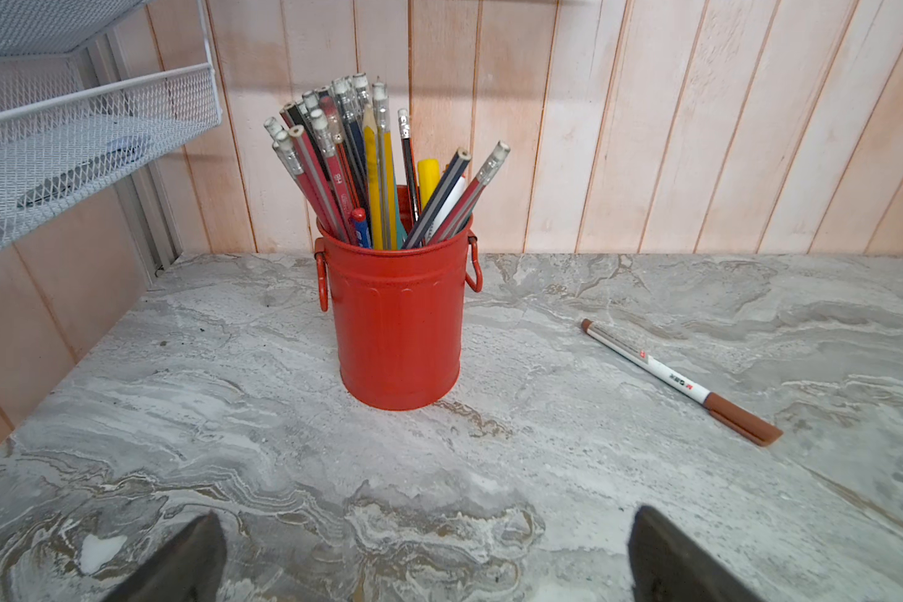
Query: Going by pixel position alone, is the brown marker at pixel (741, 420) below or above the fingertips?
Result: Above
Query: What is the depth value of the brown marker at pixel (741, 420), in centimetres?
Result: About 26.6 cm
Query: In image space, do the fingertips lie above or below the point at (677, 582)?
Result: Above
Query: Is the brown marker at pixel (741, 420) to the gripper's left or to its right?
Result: Right
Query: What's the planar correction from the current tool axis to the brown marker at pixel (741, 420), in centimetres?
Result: Right 20.4 cm, down 10.1 cm
